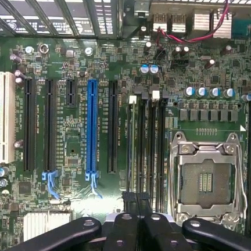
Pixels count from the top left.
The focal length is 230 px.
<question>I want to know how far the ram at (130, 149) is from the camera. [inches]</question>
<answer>The depth is 9.1 in.</answer>
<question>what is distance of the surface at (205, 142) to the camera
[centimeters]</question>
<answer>The depth is 23.1 cm.</answer>
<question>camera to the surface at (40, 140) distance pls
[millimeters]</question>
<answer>About 230 mm.</answer>
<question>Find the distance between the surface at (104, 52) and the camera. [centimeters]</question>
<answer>The depth is 23.2 cm.</answer>
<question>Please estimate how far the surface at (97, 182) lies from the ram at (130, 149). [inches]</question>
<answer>Estimated: 1.9 in.</answer>
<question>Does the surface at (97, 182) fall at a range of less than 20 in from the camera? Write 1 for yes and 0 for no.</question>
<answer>1</answer>
